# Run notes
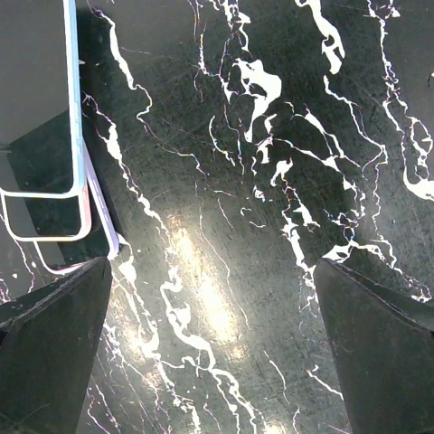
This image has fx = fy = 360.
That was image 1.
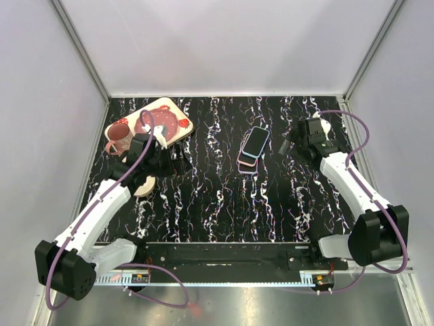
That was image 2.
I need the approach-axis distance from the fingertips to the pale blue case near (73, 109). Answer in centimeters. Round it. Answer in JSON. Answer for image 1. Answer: {"value_cm": 14}
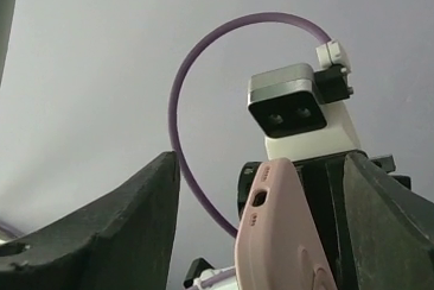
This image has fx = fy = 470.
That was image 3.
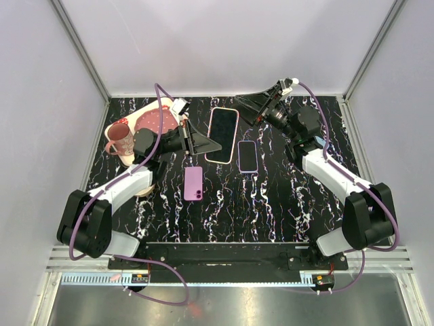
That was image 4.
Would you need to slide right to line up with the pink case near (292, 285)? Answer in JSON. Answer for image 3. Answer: {"value": true}
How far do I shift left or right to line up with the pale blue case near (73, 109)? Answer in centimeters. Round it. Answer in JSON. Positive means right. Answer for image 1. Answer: {"right_cm": -10}
